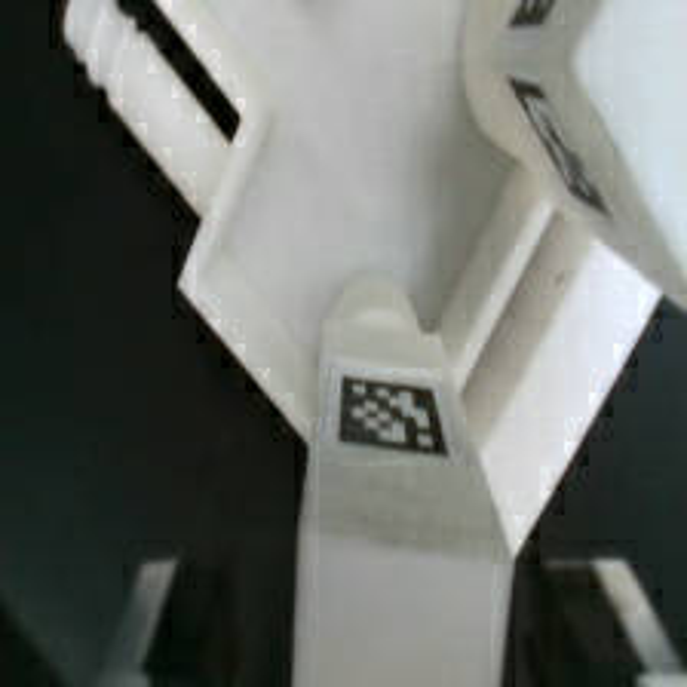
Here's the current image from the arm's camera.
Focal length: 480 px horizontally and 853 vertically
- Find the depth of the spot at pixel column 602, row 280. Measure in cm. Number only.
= 12.6
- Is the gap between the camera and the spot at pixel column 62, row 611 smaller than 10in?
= Yes.
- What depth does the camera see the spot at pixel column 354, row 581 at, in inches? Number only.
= 2.6
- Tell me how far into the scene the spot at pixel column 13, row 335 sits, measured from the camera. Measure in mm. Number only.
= 157
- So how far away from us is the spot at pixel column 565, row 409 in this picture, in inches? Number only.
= 5.2
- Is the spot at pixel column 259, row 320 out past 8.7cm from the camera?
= Yes.
